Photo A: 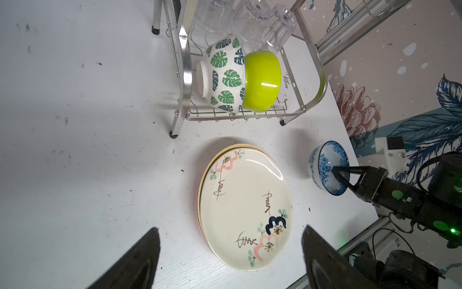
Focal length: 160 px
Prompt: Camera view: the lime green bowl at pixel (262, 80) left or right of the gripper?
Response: right

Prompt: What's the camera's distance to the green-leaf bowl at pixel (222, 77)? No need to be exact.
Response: 24 cm

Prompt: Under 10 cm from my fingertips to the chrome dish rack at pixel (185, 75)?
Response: no

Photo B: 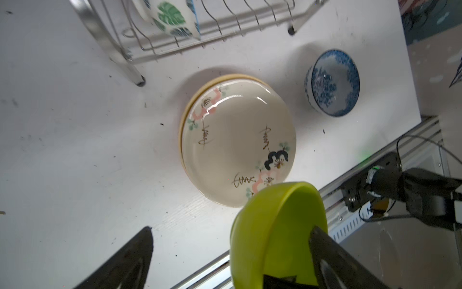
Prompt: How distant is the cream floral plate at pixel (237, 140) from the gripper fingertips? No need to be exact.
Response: 20 cm

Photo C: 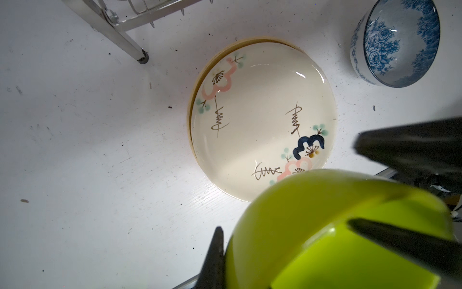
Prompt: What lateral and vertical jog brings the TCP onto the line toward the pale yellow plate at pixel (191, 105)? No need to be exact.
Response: left 5 cm, then up 3 cm

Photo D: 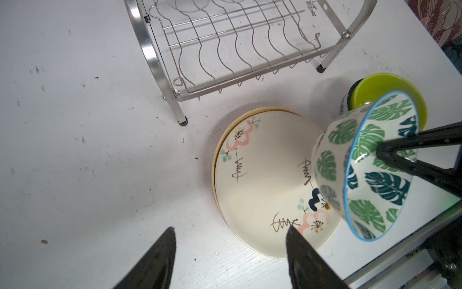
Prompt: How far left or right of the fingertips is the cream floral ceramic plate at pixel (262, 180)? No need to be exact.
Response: right 5 cm

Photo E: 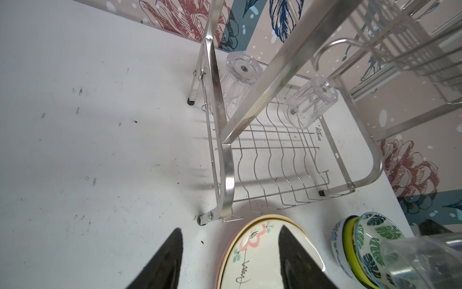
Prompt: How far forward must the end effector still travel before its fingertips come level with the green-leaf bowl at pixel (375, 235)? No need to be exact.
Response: 16 cm

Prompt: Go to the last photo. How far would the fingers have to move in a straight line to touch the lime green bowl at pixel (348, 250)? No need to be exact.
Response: 33 cm

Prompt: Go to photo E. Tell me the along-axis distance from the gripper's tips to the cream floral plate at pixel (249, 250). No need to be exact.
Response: 10 cm

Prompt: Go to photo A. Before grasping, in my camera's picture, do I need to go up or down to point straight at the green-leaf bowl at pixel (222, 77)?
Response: up

